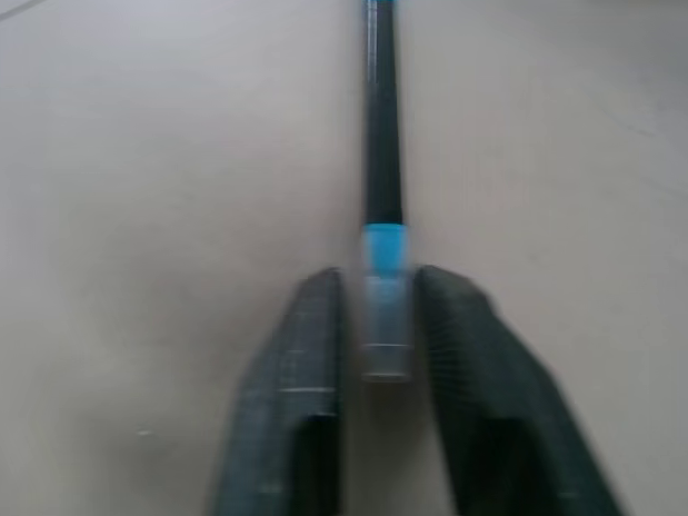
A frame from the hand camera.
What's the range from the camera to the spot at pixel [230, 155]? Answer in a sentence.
The spot at pixel [230, 155] appears at a camera distance of 12cm.
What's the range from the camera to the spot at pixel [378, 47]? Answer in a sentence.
The spot at pixel [378, 47] appears at a camera distance of 13cm.
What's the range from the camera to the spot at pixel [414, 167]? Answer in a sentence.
The spot at pixel [414, 167] appears at a camera distance of 11cm.
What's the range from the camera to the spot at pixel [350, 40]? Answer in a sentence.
The spot at pixel [350, 40] appears at a camera distance of 13cm.
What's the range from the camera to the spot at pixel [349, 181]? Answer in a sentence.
The spot at pixel [349, 181] appears at a camera distance of 11cm.
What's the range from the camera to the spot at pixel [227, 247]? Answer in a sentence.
The spot at pixel [227, 247] appears at a camera distance of 11cm.
